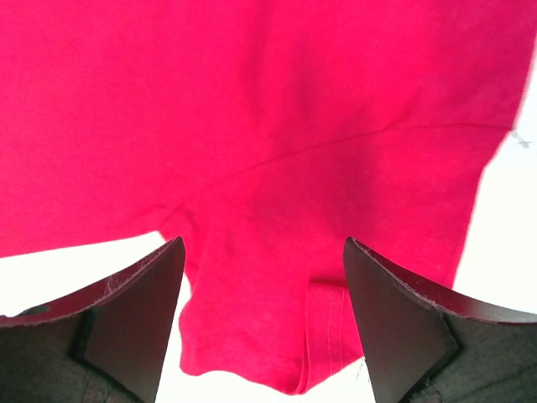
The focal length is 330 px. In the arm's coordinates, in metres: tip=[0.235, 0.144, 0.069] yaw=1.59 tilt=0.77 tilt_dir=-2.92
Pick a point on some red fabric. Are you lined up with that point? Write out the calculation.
Red fabric: at (265, 130)
Where the gripper would land, going straight down: (280, 225)
Offset right in the image: about -0.008 m
Offset up in the image: about 0.057 m
Image right, in the arm's axes = (cos(yaw), sin(yaw)) = (cos(1.59), sin(1.59)) = (-0.019, 1.000)
Image up, in the arm's axes = (-sin(yaw), cos(yaw)) = (-1.000, -0.019)
Move = offset right * image right + offset up * image up = -0.008 * (-0.019, 1.000) + 0.057 * (-1.000, -0.019) = (-0.057, -0.009) m
Goal = tip + move = (0.235, 0.144) + (-0.057, -0.009) = (0.178, 0.135) m
Distance to move = sqrt((-0.057)^2 + (-0.009)^2) = 0.058 m
Lined up (within 0.02 m)? 0.058 >= 0.02, so no
